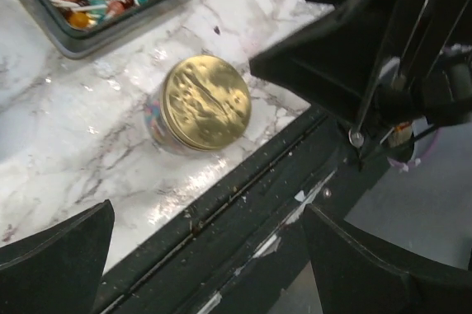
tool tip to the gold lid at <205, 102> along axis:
141 millimeters
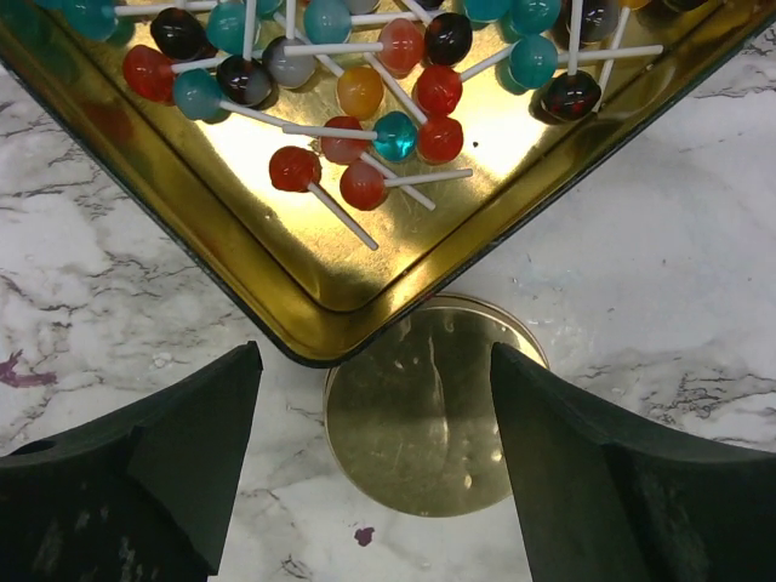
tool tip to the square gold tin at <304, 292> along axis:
25 millimeters
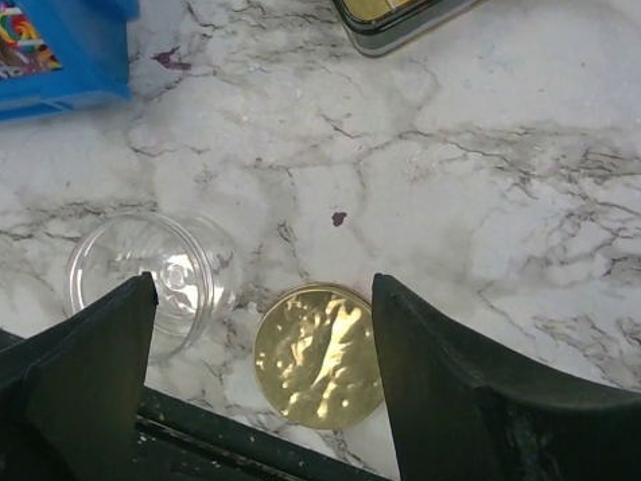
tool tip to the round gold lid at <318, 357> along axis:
55 millimeters
